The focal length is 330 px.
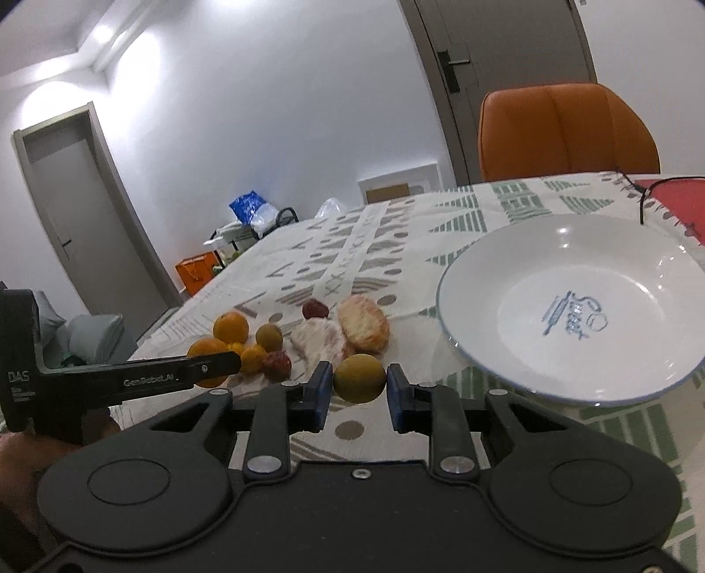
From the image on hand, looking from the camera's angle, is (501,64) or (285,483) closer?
(285,483)

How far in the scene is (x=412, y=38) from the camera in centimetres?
124.6

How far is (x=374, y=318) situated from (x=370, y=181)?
5.233 feet

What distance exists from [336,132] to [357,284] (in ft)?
5.152

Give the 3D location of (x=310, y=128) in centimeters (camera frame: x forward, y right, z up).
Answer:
(166.7, -28.8, 90.8)

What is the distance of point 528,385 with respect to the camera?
140 millimetres

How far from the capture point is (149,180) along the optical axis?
84.57 inches

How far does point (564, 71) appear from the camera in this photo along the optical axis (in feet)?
3.605

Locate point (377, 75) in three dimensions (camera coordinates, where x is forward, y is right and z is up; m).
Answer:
(1.408, 0.078, 1.096)

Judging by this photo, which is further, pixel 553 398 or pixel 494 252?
pixel 494 252

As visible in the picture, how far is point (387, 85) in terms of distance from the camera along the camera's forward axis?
1429mm

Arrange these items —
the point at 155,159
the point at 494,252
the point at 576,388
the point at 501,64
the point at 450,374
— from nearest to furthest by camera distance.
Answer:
1. the point at 576,388
2. the point at 450,374
3. the point at 494,252
4. the point at 501,64
5. the point at 155,159

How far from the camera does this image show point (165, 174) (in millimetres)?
2071

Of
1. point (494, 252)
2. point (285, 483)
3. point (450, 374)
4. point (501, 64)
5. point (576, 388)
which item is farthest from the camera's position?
point (501, 64)

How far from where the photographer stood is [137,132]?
1.908 metres

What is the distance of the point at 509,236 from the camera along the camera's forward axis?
262 millimetres

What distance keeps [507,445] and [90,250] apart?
2789mm

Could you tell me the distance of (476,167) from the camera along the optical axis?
153.9cm

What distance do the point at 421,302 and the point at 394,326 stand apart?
0.114 feet

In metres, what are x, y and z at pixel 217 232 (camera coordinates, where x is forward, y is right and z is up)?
(2.036, -0.972, 0.392)

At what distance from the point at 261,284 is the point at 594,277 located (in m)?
0.390

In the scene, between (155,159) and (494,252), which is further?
(155,159)

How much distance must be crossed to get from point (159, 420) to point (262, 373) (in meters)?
0.207
